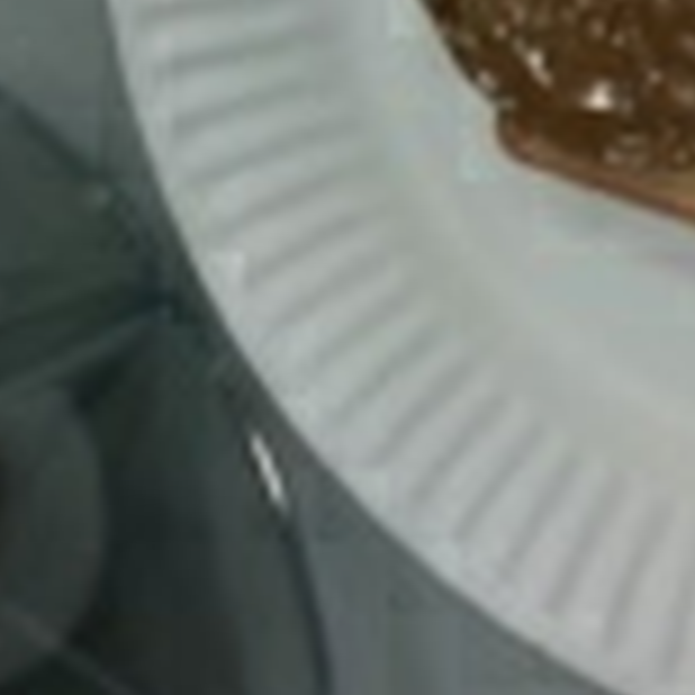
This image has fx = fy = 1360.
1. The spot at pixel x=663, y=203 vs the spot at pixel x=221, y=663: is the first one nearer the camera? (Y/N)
Y
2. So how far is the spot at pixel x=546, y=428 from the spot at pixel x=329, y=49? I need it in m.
0.068m
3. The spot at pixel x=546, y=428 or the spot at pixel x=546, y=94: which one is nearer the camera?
The spot at pixel x=546, y=94
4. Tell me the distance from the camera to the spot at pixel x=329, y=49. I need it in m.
0.215m
